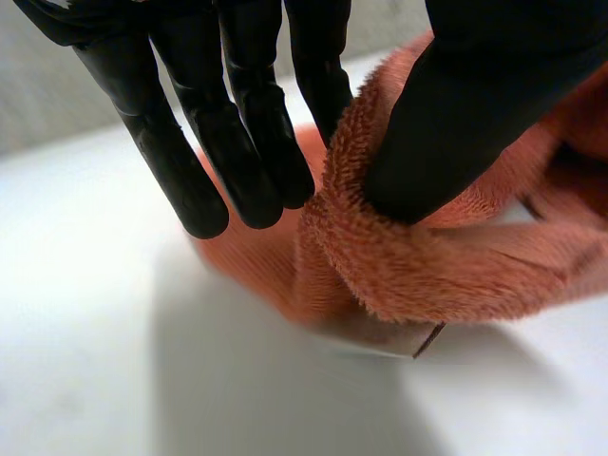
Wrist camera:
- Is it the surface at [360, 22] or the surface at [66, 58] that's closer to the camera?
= surface at [66, 58]
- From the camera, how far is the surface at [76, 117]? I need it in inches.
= 24.1
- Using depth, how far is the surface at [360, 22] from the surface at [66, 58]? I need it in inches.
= 19.4
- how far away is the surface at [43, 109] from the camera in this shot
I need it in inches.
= 23.4
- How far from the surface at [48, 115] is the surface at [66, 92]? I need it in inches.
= 1.9
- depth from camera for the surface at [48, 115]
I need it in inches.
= 23.6
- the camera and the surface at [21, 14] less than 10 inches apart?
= Nope
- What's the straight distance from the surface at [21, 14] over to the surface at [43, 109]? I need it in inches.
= 5.2
